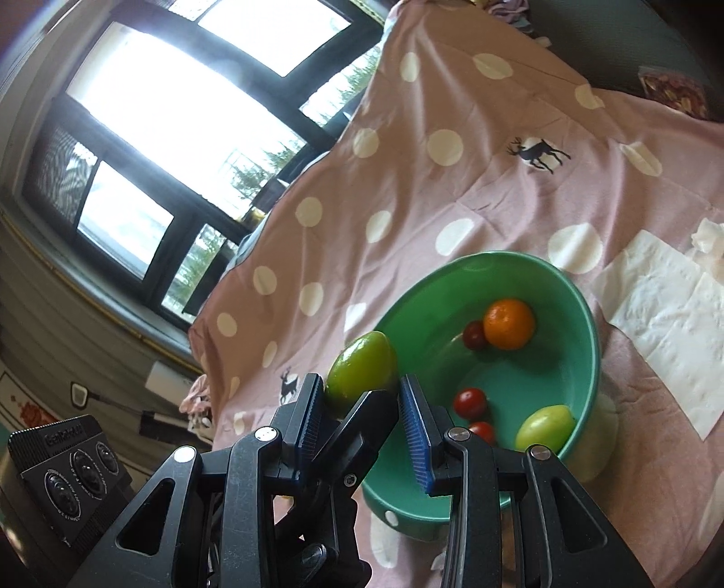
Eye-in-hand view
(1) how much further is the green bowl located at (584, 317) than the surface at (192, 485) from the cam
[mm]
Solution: Approximately 67 mm.
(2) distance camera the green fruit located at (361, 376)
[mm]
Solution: Close to 113 mm.
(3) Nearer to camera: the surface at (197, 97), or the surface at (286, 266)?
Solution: The surface at (286, 266) sits closer.
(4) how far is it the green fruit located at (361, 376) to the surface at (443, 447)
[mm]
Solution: It comes to 48 mm.
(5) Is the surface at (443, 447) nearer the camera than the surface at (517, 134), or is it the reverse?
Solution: The surface at (443, 447) sits closer.
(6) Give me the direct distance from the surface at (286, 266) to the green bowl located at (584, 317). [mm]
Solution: 594 mm or so.
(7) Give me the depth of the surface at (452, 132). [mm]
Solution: 394 mm from the camera.
